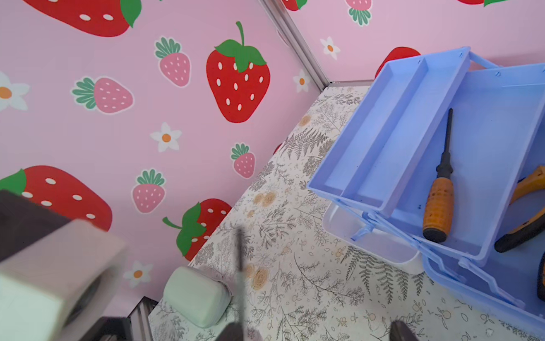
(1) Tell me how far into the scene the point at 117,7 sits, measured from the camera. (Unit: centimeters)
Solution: About 61.3 cm.
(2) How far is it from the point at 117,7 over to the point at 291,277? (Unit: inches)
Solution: Close to 23.3 in.
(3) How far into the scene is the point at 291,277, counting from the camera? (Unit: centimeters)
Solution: That's 46.2 cm.
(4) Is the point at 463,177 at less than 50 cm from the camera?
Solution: yes
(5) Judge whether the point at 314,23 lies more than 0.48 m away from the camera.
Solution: yes
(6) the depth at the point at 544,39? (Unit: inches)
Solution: The camera is 13.9 in from the point at 544,39.
